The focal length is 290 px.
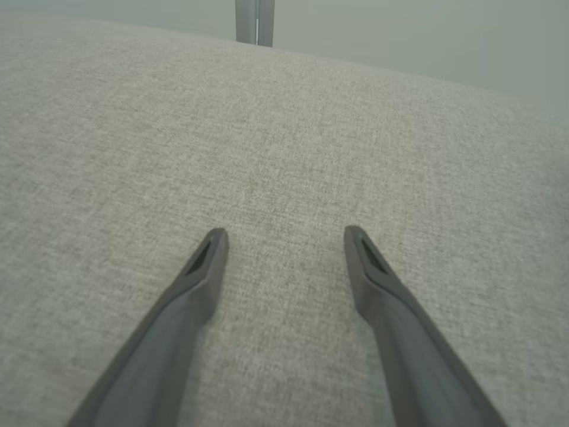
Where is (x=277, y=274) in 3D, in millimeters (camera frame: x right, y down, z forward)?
(-2, 21, 100)

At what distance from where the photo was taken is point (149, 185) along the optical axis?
0.119m

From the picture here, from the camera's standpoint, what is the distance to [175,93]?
17.0 cm

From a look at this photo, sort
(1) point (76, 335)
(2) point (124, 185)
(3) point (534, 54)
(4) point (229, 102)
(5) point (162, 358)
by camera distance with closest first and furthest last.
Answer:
(5) point (162, 358), (1) point (76, 335), (2) point (124, 185), (4) point (229, 102), (3) point (534, 54)

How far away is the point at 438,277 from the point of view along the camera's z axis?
0.107m

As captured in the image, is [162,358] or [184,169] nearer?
[162,358]

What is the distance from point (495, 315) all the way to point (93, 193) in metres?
0.154

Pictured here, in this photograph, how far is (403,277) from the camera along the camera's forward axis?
0.105 m

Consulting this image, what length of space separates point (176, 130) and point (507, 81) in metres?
0.606

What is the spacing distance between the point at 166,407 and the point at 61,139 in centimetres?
13.2

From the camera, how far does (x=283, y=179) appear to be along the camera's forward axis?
0.131m

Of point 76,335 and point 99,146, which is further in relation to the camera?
point 99,146

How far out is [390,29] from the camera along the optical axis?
0.503 metres

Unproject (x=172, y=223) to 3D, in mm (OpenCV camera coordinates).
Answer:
(-42, 4, 108)

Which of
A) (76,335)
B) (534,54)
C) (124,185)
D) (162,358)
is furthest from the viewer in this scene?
(534,54)

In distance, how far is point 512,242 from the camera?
123mm

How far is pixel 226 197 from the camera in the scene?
11.9cm

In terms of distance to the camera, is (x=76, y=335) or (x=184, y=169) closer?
(x=76, y=335)

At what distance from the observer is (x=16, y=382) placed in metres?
0.072

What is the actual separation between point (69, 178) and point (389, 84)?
0.214m

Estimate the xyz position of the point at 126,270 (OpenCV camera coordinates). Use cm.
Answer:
(-5.2, 1.9, 9.5)

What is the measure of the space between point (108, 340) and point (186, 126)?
0.105 m

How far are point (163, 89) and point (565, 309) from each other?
217 millimetres
